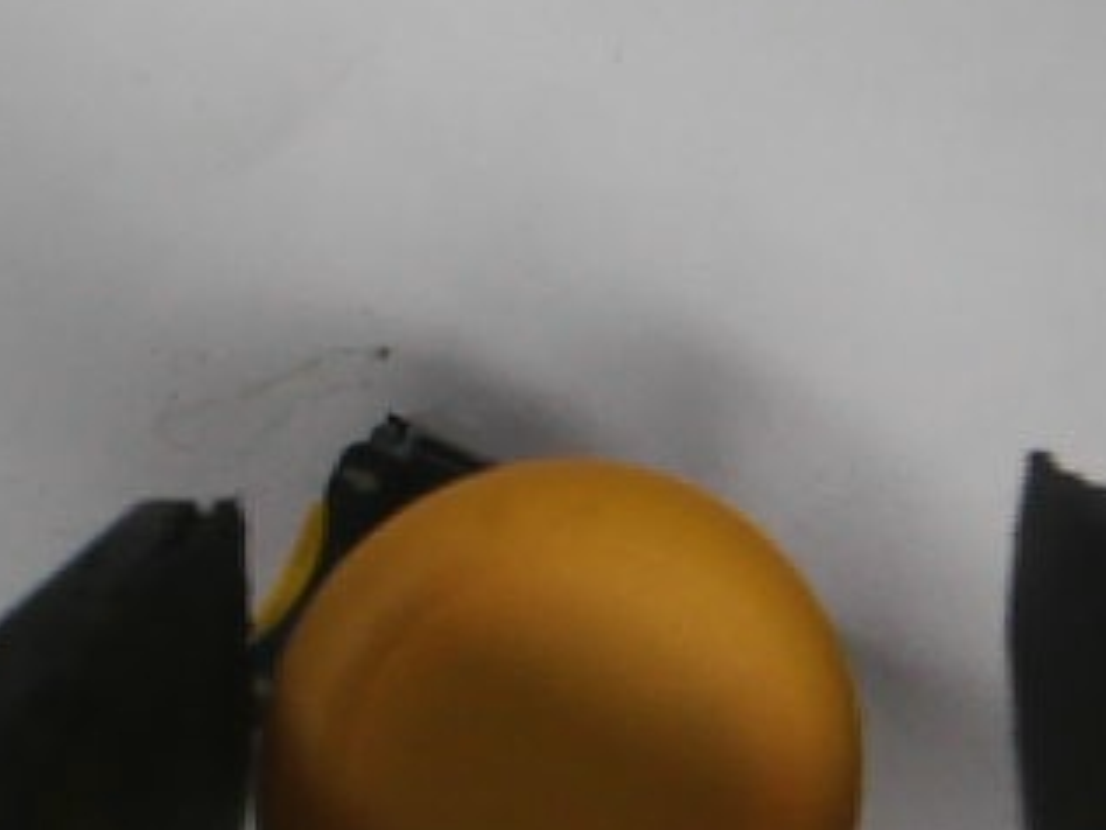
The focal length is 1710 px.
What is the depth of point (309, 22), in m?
0.184
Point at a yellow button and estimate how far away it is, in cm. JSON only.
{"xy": [561, 744], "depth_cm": 10.7}
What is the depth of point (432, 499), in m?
0.112
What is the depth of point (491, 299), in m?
0.185
